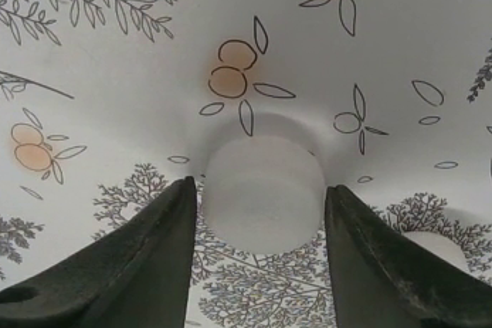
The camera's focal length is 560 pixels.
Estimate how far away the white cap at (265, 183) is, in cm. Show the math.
Actual size ~ 3.2 cm
Endpoints: (265, 135), (265, 254)
Size in the image = 254 - 135 = 119 px
Distance from the camera = focal length * actual size / size in the image = 560 * 3.2 / 119 = 15.1 cm
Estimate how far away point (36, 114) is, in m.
0.146
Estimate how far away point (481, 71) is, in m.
0.130
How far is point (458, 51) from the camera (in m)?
0.127
